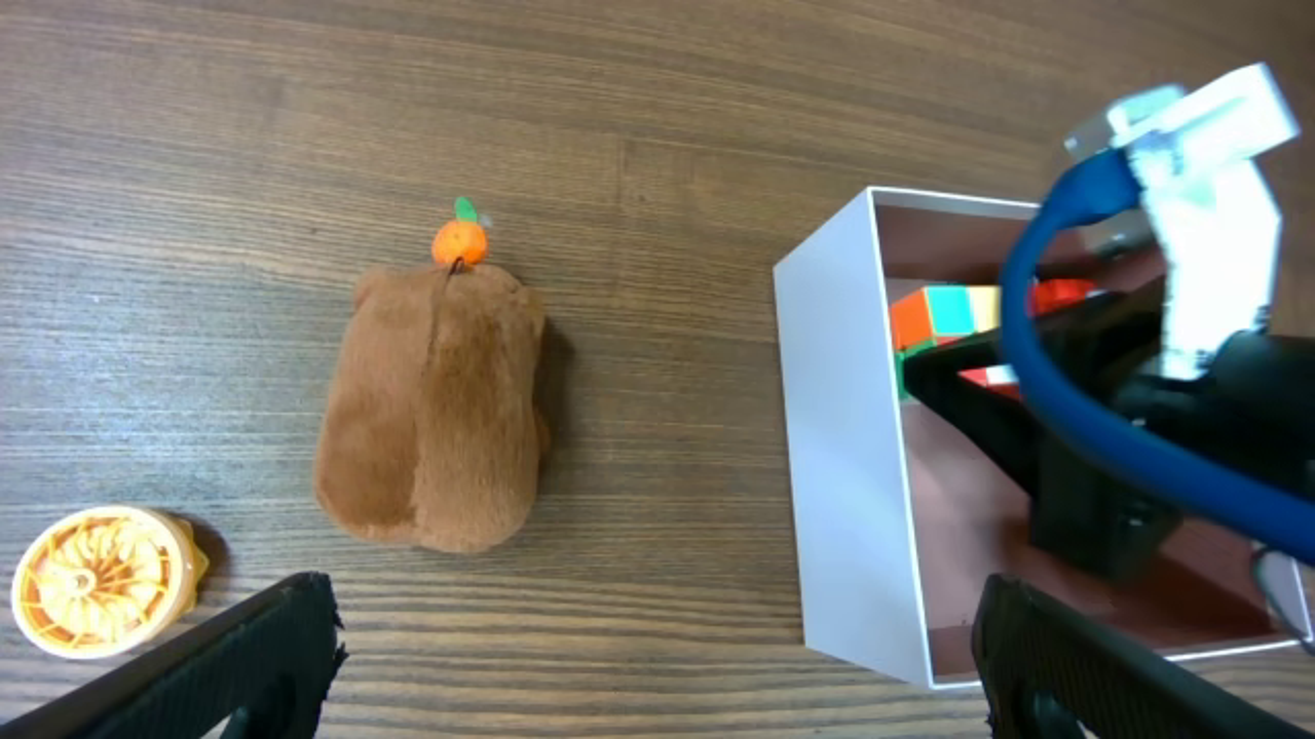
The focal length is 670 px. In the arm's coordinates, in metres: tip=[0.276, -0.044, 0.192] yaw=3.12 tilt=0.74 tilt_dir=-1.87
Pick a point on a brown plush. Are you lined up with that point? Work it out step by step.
Brown plush: at (432, 434)
Going straight down, the gripper lands at: (535, 562)
Gap right in the picture ≈ -0.041 m
Gap up in the picture ≈ 0.040 m
Picture right, in the arm's axes = (cos(yaw), sin(yaw)) = (cos(3.12), sin(3.12)) = (-1.000, 0.022)
Picture up, in the arm's axes = (-sin(yaw), cos(yaw)) = (-0.022, -1.000)
Move = gap right × picture right + gap up × picture up = -0.041 × (-1.000, 0.022) + 0.040 × (-0.022, -1.000) = (0.040, -0.041) m
Goal = tip + move = (0.276, -0.044) + (0.040, -0.041) = (0.316, -0.085) m
Distance to move = √(0.040² + (-0.041)²) = 0.057 m
Lined up (within 0.02 m)? 0.057 ≥ 0.02, so no
